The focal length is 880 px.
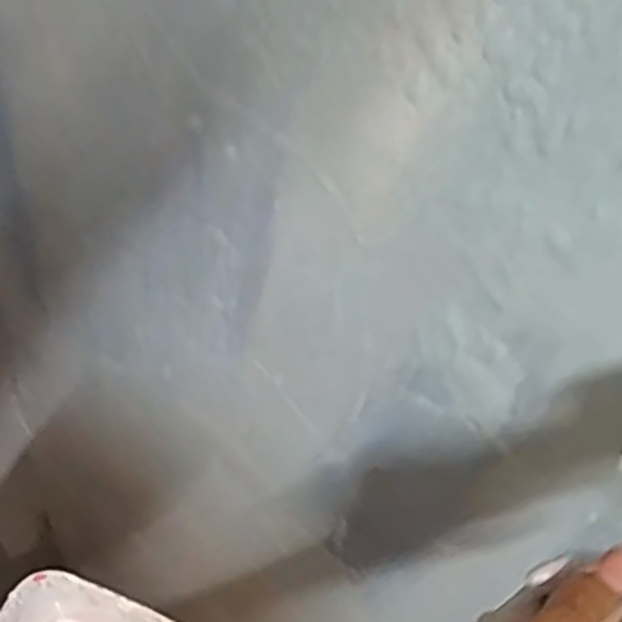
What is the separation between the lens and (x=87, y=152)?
1.840ft

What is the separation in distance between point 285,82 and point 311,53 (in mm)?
25

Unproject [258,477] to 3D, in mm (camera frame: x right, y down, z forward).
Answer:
(-41, 129, 668)

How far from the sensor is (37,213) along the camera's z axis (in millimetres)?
655

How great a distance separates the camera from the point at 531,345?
0.405 meters

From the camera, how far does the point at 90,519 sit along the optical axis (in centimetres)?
114.4

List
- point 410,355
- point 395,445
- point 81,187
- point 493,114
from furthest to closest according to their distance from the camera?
point 81,187, point 395,445, point 410,355, point 493,114

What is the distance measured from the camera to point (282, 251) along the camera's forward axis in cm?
49.7

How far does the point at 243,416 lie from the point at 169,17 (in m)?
0.285

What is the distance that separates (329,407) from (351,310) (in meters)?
0.093

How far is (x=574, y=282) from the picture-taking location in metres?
0.373

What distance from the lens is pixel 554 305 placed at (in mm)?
385

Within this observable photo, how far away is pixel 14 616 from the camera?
0.408 metres

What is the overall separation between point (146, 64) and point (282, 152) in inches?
3.66

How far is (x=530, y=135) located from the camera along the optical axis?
351mm

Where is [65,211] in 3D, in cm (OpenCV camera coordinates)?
(-17.6, -7.0, 62.9)

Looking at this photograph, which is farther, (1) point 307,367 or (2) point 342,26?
(1) point 307,367

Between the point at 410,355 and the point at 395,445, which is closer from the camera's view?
the point at 410,355

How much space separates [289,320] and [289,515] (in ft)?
0.670

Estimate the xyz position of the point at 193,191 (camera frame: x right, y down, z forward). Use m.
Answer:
(-0.069, -0.067, 0.520)

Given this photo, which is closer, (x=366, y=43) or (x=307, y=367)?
(x=366, y=43)

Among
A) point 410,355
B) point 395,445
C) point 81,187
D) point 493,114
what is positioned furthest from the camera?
point 81,187

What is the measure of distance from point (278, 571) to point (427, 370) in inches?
13.69
